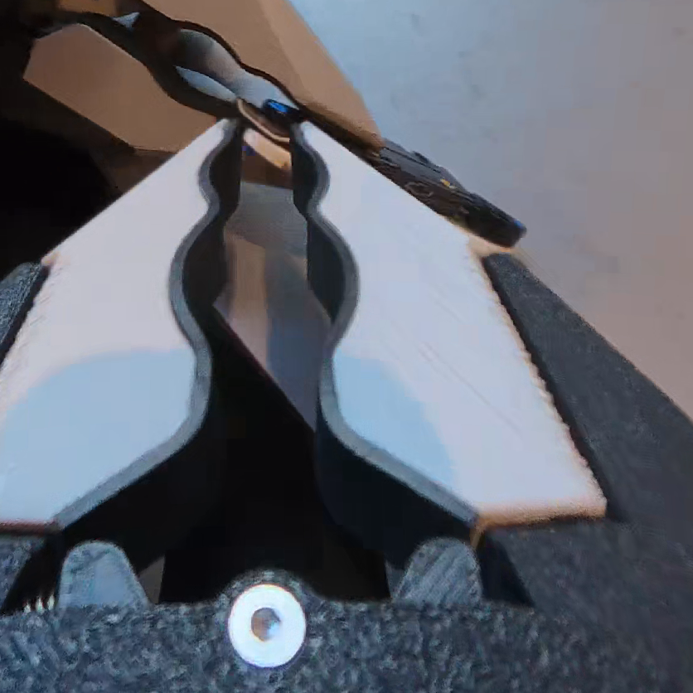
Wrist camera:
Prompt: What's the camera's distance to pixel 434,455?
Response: The depth is 0.075 m.

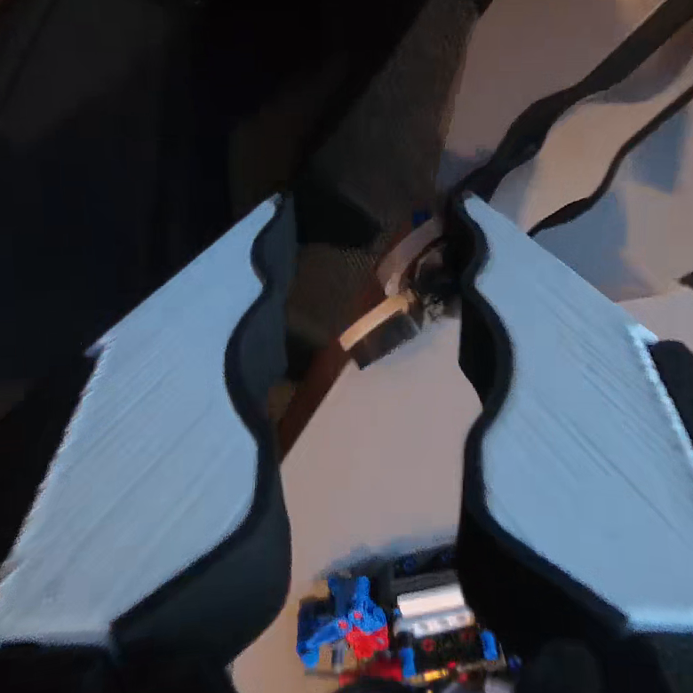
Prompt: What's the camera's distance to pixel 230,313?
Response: The depth is 0.102 m.

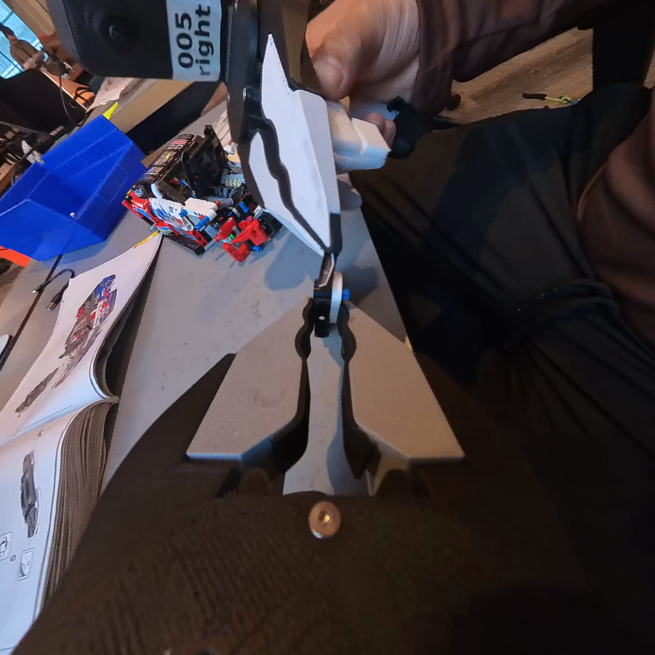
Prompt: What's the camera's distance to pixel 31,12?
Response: The depth is 4.402 m.

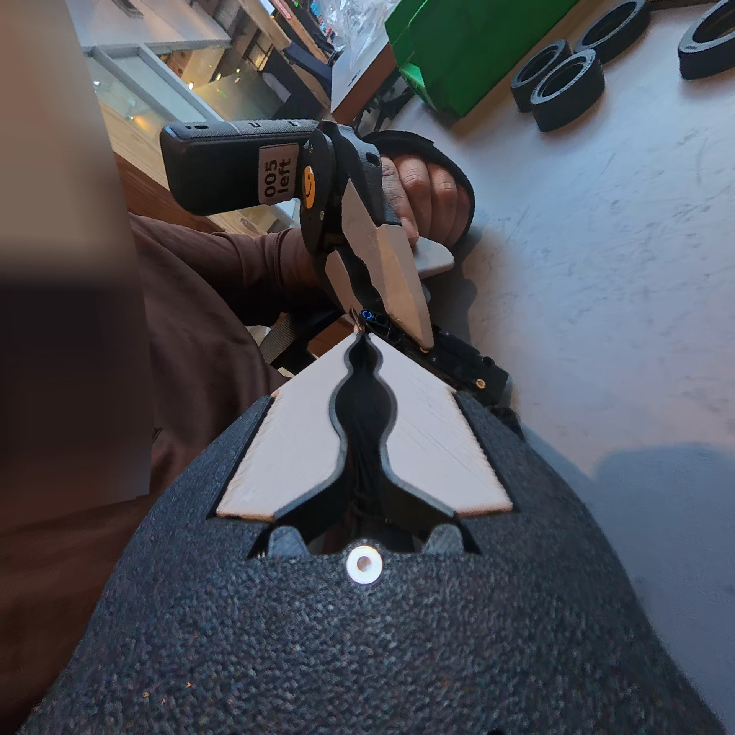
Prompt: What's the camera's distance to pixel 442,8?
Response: The depth is 0.282 m.

